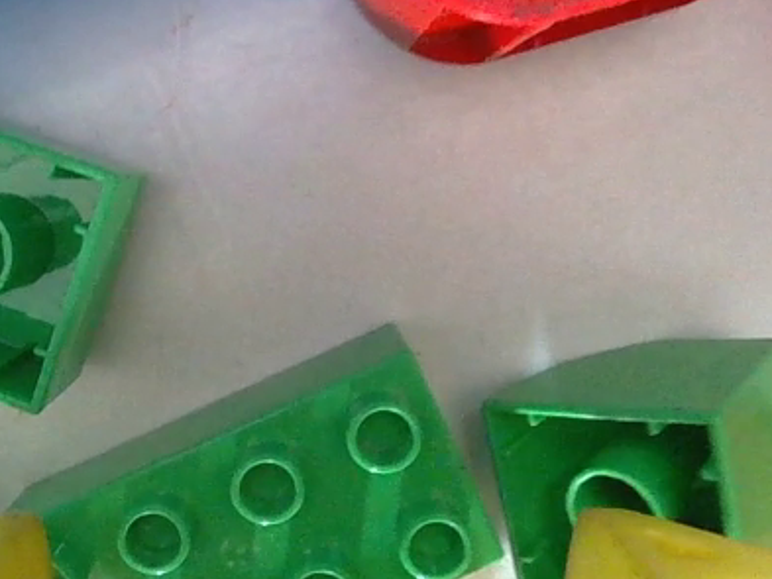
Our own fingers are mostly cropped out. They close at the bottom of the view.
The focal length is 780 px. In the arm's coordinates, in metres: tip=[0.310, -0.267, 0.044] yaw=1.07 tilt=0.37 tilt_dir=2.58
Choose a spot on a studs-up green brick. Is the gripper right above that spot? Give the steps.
Studs-up green brick: at (256, 550)
Spot straight below the gripper: (307, 530)
Error right in the image ≈ -0.007 m
Error up in the image ≈ -0.002 m
Image right, in the arm's axes = (cos(yaw), sin(yaw)) = (cos(1.07), sin(1.07)) = (0.480, 0.877)
Image up, in the arm's axes = (-sin(yaw), cos(yaw)) = (-0.877, 0.480)
Move = error right × image right + error up × image up = -0.007 × (0.480, 0.877) + (-0.002) × (-0.877, 0.480) = (-0.002, -0.007) m
New position = tip + move = (0.310, -0.267) + (-0.002, -0.007) = (0.308, -0.274) m
Distance to move = √((-0.002)² + (-0.007)²) = 0.007 m
Lined up (within 0.02 m)? 0.007 < 0.02, so yes
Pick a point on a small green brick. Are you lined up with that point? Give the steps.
Small green brick: at (649, 462)
Spot straight below the gripper: (307, 530)
Error right in the image ≈ 0.043 m
Error up in the image ≈ 0.010 m
Image right, in the arm's axes = (cos(yaw), sin(yaw)) = (cos(1.07), sin(1.07)) = (0.480, 0.877)
Image up, in the arm's axes = (-sin(yaw), cos(yaw)) = (-0.877, 0.480)
Move = error right × image right + error up × image up = 0.043 × (0.480, 0.877) + 0.010 × (-0.877, 0.480) = (0.012, 0.043) m
New position = tip + move = (0.310, -0.267) + (0.012, 0.043) = (0.322, -0.224) m
Distance to move = √(0.012² + 0.043²) = 0.045 m
Lined up (within 0.02 m)? 0.045 ≥ 0.02, so no
